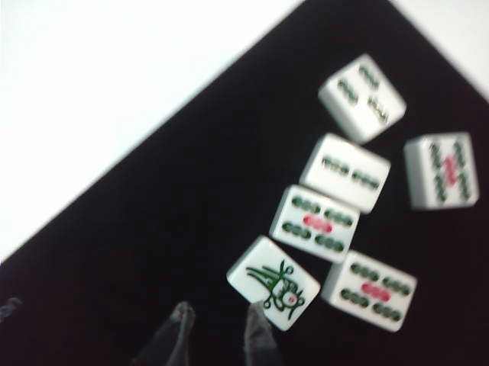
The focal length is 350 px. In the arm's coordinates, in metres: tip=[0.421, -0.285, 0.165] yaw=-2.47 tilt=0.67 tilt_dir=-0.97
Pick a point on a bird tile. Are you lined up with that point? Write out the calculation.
Bird tile: at (273, 283)
Where the gripper would land if it went straight down: (224, 276)
Offset right in the image ≈ 0.029 m
Offset up in the image ≈ -0.001 m
Image right, in the arm's axes = (cos(yaw), sin(yaw)) = (cos(-2.47), sin(-2.47)) = (-0.783, -0.622)
Image up, in the arm's axes = (-sin(yaw), cos(yaw)) = (0.622, -0.783)
Move = offset right · image right + offset up · image up = 0.029 · (-0.783, -0.622) + (-0.001) · (0.622, -0.783) = (-0.023, -0.017) m
Target = tip + move = (0.421, -0.285) + (-0.023, -0.017) = (0.398, -0.302) m
Length of the move = √((-0.023)² + (-0.017)²) = 0.029 m
Lined up (within 0.02 m)? 0.029 ≥ 0.02, so no
